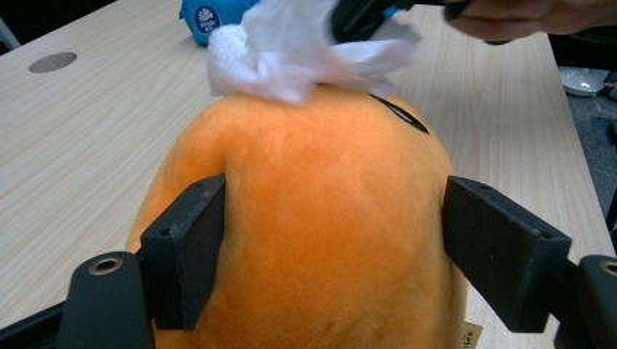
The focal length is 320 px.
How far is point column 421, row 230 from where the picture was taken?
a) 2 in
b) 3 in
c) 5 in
b)

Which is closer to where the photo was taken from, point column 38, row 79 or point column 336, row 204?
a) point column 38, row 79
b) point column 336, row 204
b)

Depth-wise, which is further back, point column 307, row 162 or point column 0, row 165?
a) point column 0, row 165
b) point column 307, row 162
a)

